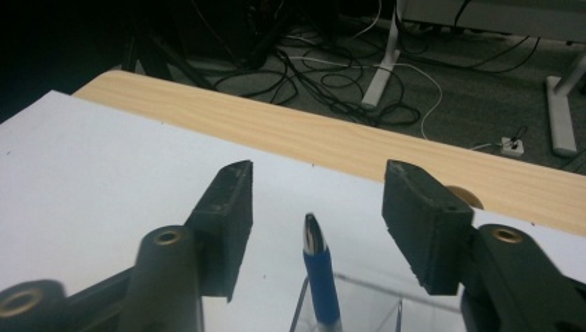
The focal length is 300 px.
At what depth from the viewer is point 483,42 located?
1.699m

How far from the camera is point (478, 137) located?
4.022ft

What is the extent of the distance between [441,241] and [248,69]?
5.443 ft

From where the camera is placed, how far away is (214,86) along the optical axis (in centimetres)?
153.7

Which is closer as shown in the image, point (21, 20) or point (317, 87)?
point (21, 20)

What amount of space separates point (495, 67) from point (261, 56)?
3.998 ft

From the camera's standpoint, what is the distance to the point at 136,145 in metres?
0.351

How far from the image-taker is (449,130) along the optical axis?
1.261m

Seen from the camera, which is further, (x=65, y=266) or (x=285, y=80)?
(x=285, y=80)

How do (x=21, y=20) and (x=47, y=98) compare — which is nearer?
(x=47, y=98)

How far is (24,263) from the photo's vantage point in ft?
0.859

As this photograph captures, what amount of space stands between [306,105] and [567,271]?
4.056 ft

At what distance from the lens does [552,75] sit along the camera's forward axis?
146.7cm

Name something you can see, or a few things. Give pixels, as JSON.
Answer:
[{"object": "blue pen", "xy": [318, 277]}]

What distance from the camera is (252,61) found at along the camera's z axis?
1579 millimetres

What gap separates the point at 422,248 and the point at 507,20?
5.232 ft

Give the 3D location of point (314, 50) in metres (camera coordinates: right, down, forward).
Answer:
(0.126, -0.659, 1.721)

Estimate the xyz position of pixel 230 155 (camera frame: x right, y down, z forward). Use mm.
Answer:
(-69, -11, 333)
